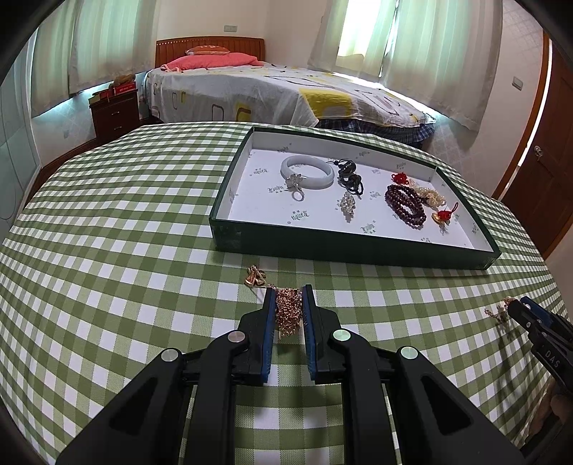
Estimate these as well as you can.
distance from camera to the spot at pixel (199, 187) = 9 inches
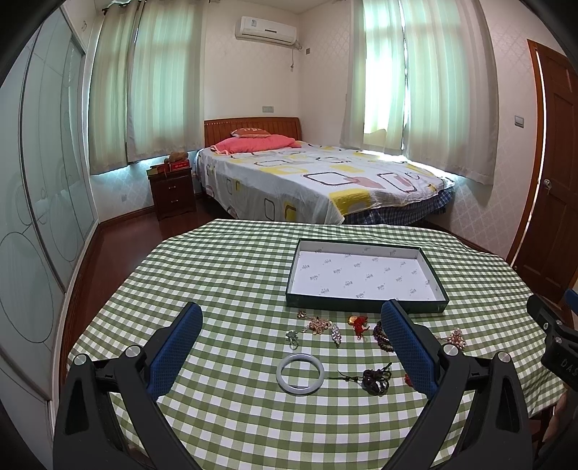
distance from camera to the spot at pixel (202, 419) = 8 inches
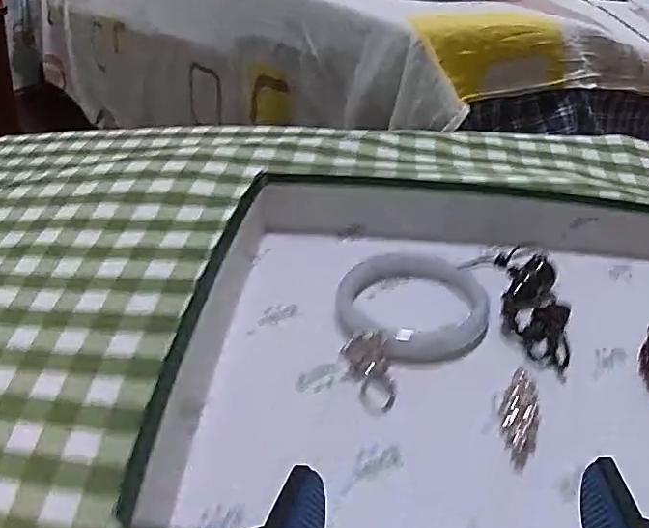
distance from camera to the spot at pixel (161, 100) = 38 inches
